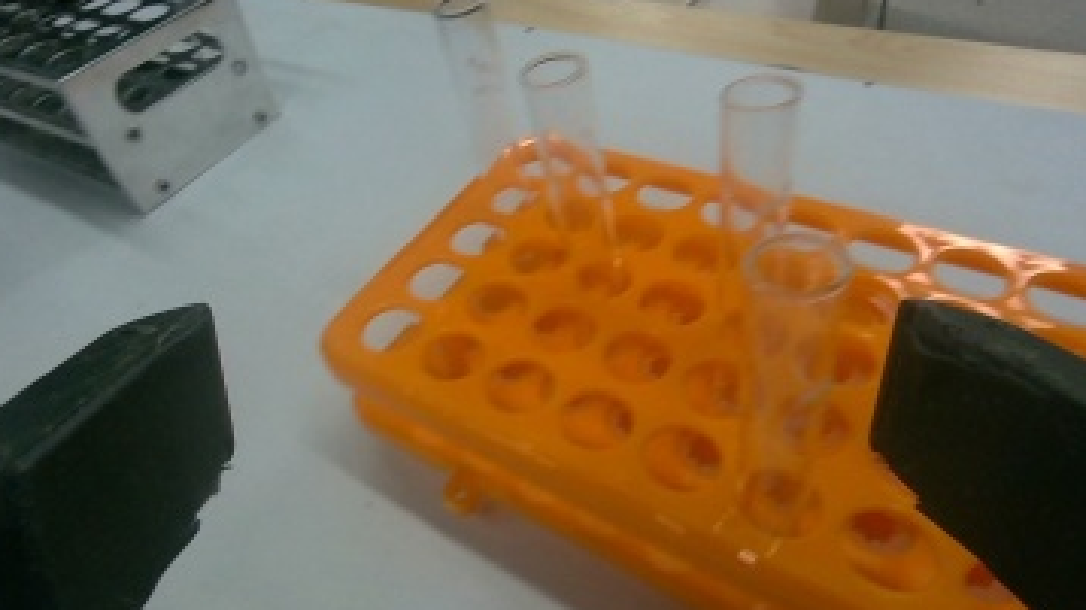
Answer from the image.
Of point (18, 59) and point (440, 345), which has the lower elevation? point (440, 345)
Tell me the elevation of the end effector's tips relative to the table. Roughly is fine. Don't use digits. ten centimetres
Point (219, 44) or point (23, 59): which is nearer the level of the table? point (219, 44)
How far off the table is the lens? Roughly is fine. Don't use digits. nineteen centimetres
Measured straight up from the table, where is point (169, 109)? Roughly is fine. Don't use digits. four centimetres
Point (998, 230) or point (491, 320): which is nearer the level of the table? point (998, 230)
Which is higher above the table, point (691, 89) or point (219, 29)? point (219, 29)
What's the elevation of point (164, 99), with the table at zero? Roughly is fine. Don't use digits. four centimetres
